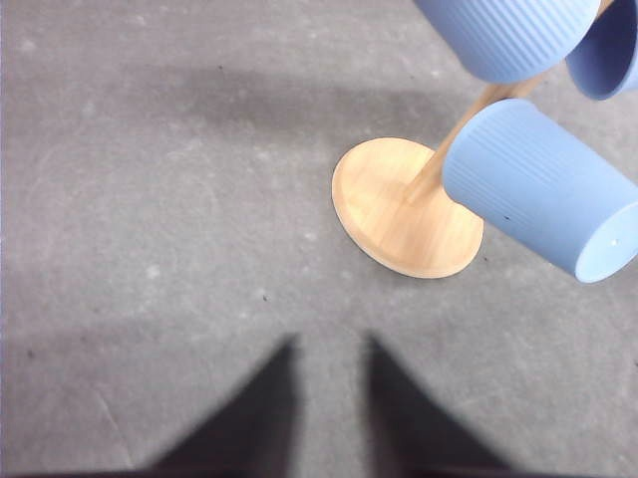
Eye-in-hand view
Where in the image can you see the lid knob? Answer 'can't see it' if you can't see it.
can't see it
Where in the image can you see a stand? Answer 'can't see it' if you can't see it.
(404, 214)
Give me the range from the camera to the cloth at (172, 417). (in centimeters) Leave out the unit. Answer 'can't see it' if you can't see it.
can't see it
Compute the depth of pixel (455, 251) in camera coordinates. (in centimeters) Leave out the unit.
40.7
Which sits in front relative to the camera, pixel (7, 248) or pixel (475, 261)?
pixel (7, 248)
